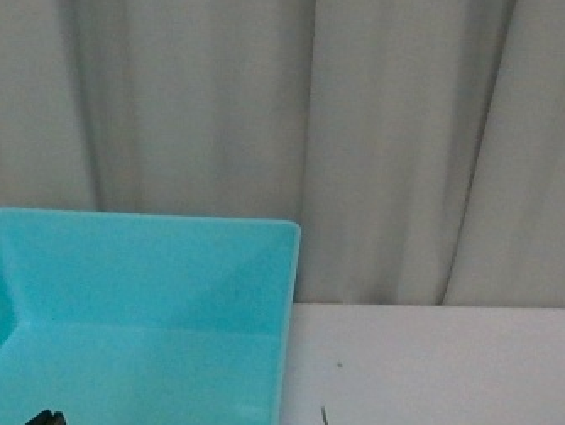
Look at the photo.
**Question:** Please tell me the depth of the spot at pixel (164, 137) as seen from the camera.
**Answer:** 0.50 m

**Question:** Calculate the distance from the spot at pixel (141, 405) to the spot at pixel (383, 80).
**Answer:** 0.28 m

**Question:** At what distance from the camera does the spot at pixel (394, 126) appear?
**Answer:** 0.50 m

